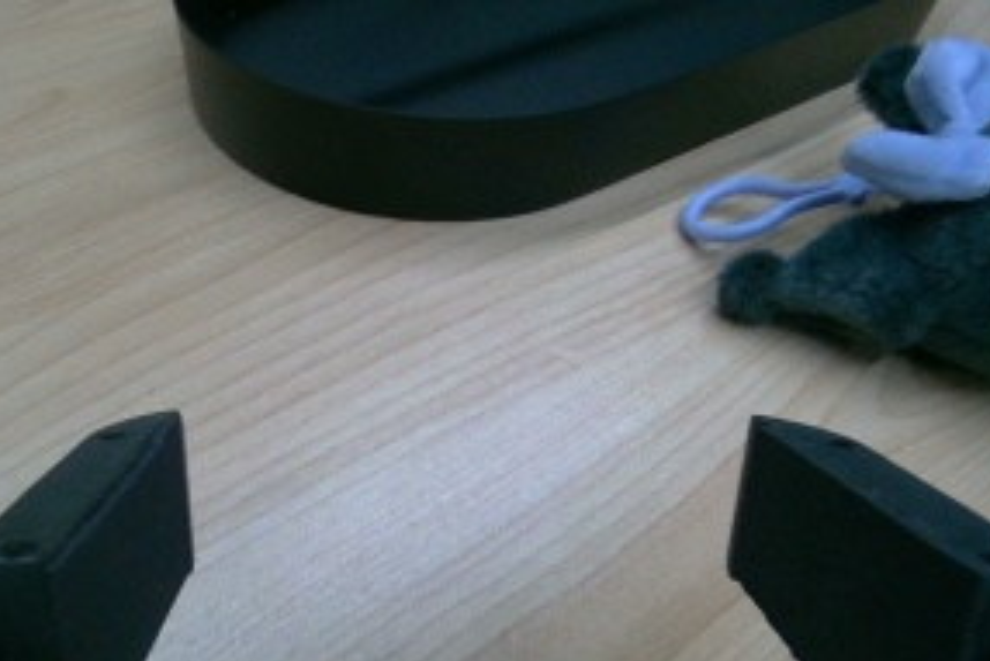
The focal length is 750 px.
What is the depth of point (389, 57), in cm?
25.0
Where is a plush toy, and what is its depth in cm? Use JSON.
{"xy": [970, 275], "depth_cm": 15.3}
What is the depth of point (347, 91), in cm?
23.6
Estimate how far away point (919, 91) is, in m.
0.170
